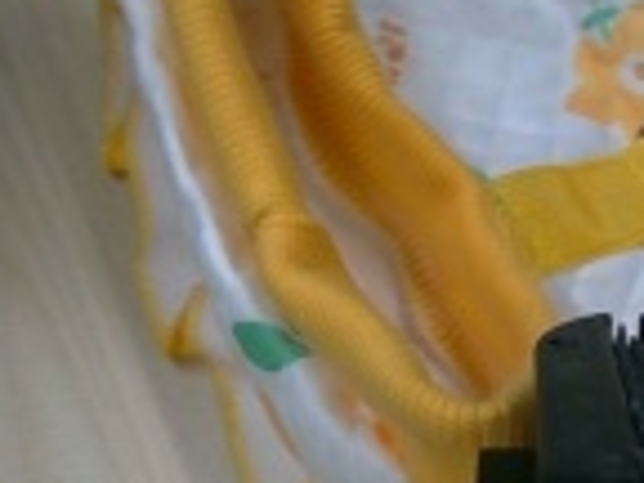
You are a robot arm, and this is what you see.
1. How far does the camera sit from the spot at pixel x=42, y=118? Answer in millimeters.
251 mm.
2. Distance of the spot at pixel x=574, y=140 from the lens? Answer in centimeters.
18.9 cm.
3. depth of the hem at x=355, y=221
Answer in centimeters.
17.4 cm.
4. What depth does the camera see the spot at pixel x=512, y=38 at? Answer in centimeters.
19.8 cm.
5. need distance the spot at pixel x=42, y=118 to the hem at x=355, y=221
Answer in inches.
4.2 in.
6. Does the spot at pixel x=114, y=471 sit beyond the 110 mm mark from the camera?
Yes.
